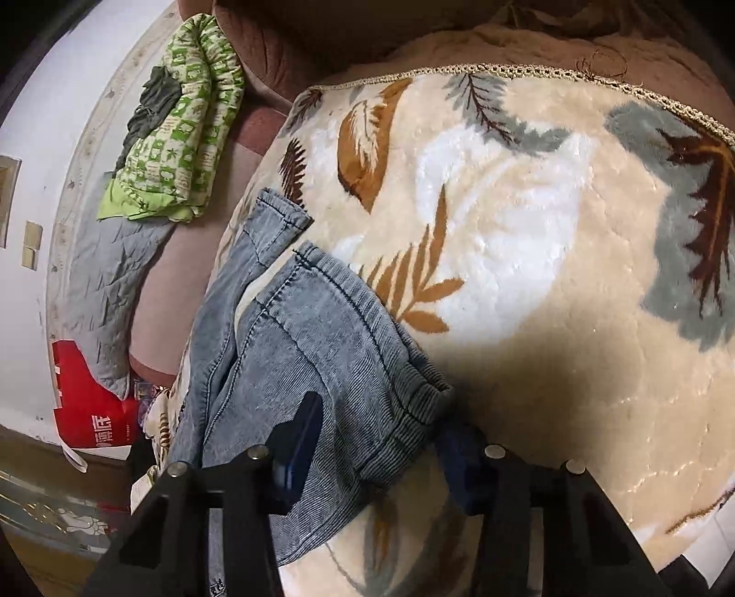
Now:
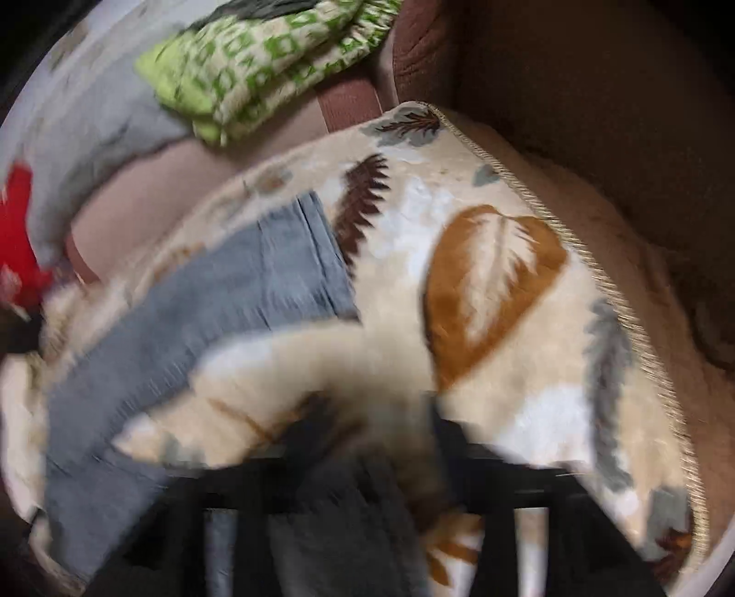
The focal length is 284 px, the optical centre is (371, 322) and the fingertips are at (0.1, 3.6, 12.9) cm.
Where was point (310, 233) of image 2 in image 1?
[272, 207]
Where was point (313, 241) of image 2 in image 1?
[275, 209]
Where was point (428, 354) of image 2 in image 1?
[355, 197]
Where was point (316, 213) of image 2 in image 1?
[272, 196]
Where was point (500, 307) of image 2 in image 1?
[376, 137]
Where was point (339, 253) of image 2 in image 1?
[290, 202]
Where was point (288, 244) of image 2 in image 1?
[263, 224]
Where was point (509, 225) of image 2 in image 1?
[369, 100]
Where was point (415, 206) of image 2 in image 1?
[319, 143]
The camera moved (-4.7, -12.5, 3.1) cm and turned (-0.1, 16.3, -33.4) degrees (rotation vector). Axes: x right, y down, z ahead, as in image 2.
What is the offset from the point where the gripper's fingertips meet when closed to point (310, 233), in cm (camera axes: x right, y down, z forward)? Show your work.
Same point in image 1: (272, 207)
Lens distortion: too large to triangulate
Depth ~ 24.3 cm
Right of the camera ~ -5.5 cm
Down from the camera ~ -8.0 cm
From the fingertips = (right, down, depth) - fingertips = (-5.5, -8.0, 24.3) - (0.1, 3.6, 12.9) = (-5.6, -11.6, 11.4) cm
Is that point where the fingertips would close? no
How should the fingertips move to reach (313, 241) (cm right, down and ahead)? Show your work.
Same point in image 1: (275, 209)
Lens distortion: too large to triangulate
Depth ~ 23.6 cm
Right of the camera ~ -5.0 cm
Down from the camera ~ -7.0 cm
From the fingertips = (right, down, depth) - fingertips = (-5.0, -7.0, 23.6) - (0.1, 3.6, 12.9) = (-5.1, -10.6, 10.7) cm
Is that point where the fingertips would close? no
